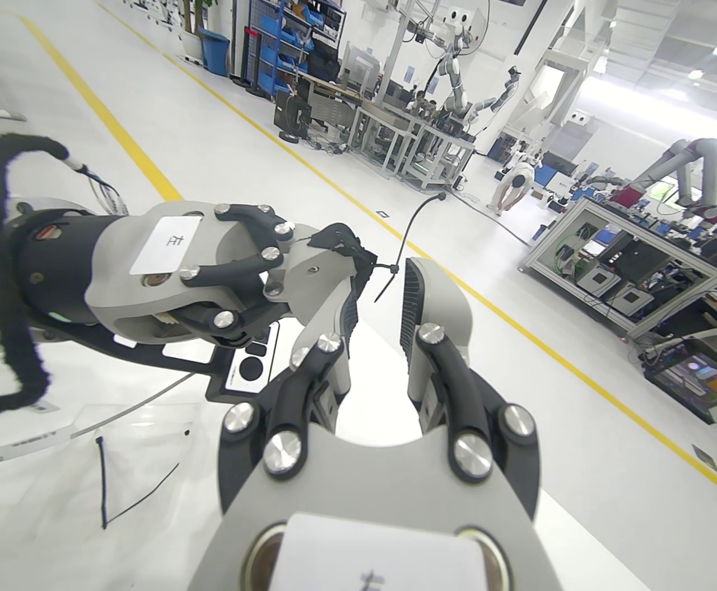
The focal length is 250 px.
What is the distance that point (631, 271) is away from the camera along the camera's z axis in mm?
2468

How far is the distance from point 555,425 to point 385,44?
569.1 cm

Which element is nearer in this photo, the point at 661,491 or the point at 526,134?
the point at 661,491

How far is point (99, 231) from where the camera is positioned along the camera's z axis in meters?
0.120

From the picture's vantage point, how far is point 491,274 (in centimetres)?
250.8

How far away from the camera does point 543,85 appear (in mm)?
4836

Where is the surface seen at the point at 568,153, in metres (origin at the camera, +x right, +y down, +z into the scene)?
(3.809, -2.480, 5.029)

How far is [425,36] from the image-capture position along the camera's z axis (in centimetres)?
345.5

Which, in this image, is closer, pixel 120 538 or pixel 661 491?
pixel 120 538

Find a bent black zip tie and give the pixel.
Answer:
(104, 488)

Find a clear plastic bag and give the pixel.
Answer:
(140, 426)

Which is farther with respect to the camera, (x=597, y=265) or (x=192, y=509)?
(x=597, y=265)

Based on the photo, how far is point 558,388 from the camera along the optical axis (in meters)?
1.606

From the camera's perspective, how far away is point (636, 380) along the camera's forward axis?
202.8 centimetres

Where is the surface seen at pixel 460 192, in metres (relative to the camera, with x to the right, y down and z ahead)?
(1.428, -1.502, 4.432)

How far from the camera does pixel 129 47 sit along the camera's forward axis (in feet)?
11.395

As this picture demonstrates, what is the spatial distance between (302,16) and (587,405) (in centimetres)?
598.2

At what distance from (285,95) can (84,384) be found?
12.952ft

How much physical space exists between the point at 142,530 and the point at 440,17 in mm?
5312
